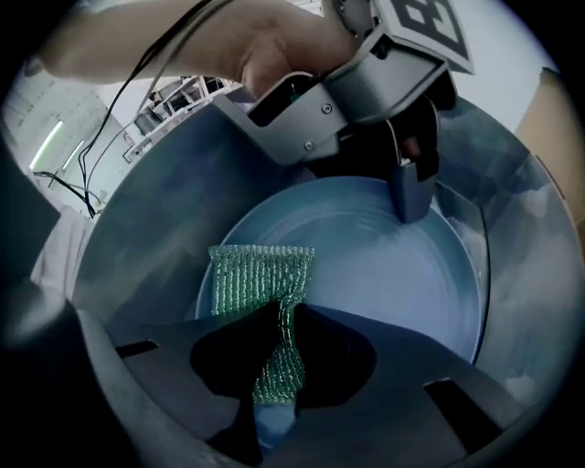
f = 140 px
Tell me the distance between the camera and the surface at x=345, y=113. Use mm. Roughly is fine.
51
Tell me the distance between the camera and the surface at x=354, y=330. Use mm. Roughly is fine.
61
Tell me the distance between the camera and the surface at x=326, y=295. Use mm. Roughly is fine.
117
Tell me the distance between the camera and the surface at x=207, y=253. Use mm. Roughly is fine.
113
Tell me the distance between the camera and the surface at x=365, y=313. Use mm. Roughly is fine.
111
